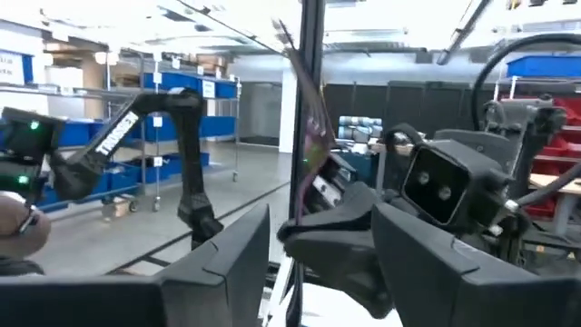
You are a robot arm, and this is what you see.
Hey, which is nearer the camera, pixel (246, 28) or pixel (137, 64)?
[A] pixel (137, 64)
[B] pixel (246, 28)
A

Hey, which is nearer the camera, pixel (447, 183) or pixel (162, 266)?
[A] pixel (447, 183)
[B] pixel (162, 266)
A

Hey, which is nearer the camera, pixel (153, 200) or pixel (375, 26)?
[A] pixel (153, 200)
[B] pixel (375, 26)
A

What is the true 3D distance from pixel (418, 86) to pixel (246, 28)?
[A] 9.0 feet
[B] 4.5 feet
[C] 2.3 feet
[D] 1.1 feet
A

